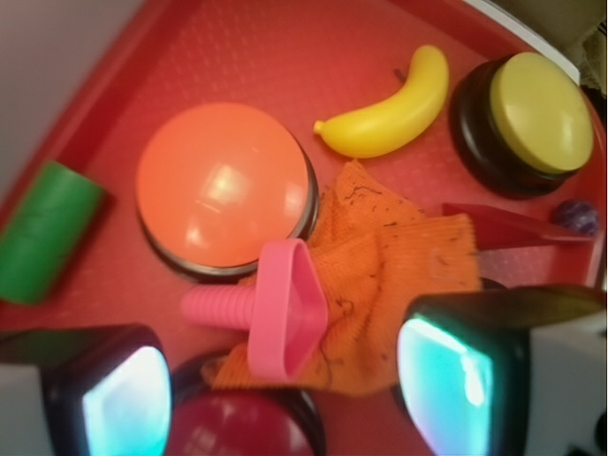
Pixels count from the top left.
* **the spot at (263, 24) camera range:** 18.1 centimeters
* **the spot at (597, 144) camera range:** 19.0 centimeters
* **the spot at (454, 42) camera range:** 19.5 centimeters
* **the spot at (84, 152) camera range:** 15.9 centimeters
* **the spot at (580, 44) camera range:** 21.3 centimeters
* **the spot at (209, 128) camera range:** 13.2 centimeters
